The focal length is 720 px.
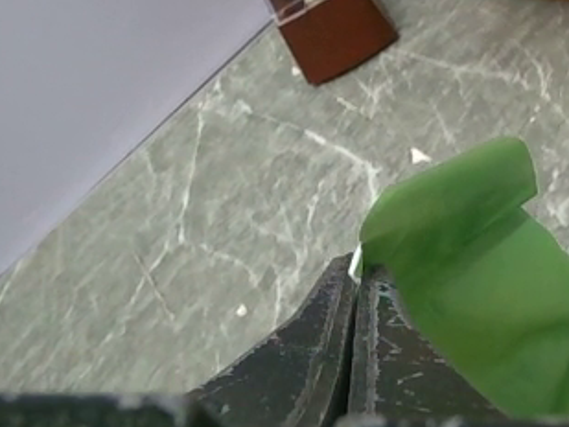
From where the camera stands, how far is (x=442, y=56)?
59.3cm

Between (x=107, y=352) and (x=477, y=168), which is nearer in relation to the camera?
(x=477, y=168)

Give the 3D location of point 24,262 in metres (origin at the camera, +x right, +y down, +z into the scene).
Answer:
(-0.252, 0.047, 0.755)

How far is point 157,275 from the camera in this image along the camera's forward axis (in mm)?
634

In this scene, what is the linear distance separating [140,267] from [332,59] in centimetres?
24.7

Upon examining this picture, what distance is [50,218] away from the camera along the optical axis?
30.22 inches

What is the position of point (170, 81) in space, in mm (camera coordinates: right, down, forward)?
(-117, -138, 773)

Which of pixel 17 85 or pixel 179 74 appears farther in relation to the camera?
pixel 179 74

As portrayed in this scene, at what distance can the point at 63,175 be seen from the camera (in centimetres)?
76.6

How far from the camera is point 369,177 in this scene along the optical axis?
0.562 m

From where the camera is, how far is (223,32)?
0.774 meters

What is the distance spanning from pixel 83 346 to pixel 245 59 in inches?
12.62

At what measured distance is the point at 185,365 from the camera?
55.6 cm

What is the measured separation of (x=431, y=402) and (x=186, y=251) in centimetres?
56.1

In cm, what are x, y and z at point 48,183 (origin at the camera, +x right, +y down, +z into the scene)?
(-23.3, -3.1, 76.2)

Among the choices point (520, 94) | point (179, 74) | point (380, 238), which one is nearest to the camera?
point (380, 238)

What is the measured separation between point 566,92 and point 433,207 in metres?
0.386

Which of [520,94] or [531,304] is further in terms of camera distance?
[520,94]

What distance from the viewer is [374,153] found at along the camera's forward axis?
0.573m

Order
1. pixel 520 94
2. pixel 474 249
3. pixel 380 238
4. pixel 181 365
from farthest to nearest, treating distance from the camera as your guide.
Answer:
pixel 181 365 > pixel 520 94 > pixel 474 249 > pixel 380 238

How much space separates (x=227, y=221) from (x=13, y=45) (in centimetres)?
25.9

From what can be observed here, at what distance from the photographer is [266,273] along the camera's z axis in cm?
56.5

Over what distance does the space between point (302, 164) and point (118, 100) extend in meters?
0.242
